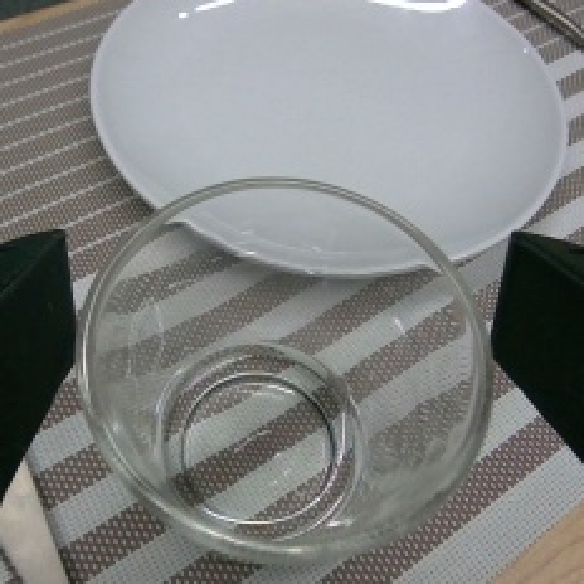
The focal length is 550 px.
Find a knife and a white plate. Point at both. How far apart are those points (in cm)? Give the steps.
Knife: at (16, 519), depth ~ 15.5 cm
White plate: at (363, 86), depth ~ 25.4 cm
Difference across the image ~ 19.9 cm
Depth difference = 25.4 - 15.5 = 9.9 cm
Distance = sqrt(difference across the image**2 + depth difference**2) = sqrt(19.9**2 + 9.9**2) = 22.2 cm
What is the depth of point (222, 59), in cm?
25.7
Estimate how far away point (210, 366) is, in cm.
16.7
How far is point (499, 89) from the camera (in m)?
0.249
